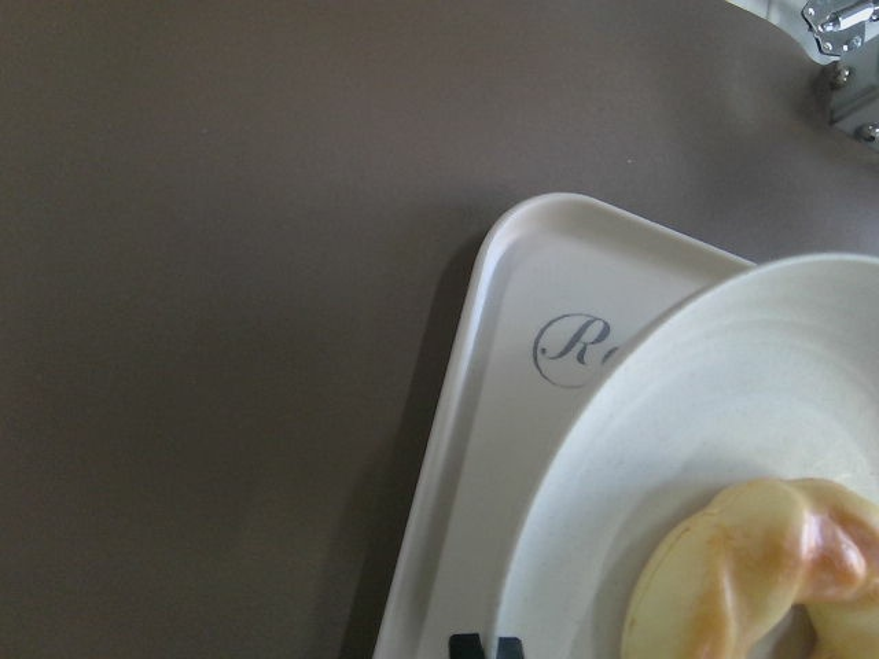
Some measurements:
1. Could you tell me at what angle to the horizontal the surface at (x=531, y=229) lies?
61 degrees
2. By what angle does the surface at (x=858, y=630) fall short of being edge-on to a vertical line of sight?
32 degrees
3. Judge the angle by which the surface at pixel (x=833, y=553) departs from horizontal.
2 degrees
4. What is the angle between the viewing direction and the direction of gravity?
22 degrees
